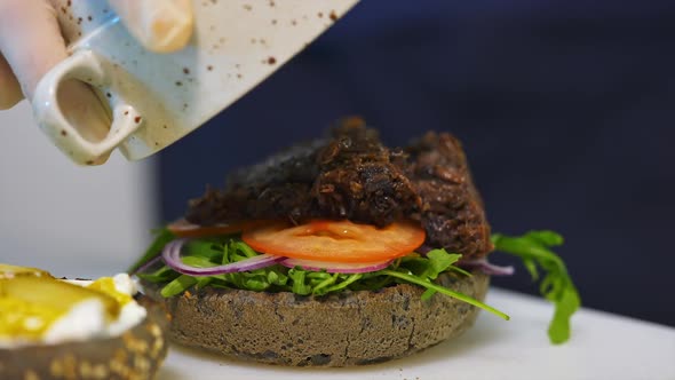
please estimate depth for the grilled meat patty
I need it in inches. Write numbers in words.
Fifteen inches.
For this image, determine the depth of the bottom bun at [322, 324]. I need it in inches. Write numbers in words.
Fifteen inches.
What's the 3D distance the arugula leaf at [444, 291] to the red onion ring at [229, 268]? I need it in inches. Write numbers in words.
Three inches.
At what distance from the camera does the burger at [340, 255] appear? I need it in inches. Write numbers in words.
Fifteen inches.
